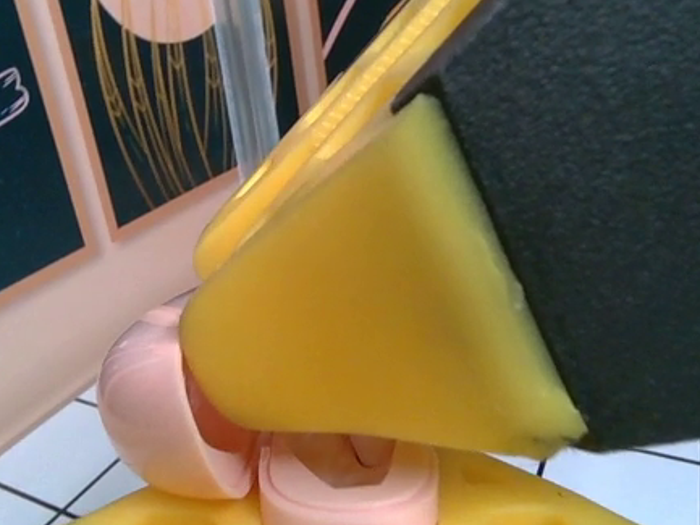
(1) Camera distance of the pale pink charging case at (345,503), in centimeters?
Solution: 6.5
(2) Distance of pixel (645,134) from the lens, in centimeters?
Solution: 4.4
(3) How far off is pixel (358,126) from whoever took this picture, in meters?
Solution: 0.065
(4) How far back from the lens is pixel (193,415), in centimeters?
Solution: 6.7
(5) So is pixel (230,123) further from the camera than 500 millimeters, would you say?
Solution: Yes
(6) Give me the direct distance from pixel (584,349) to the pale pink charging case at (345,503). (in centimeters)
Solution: 3.0
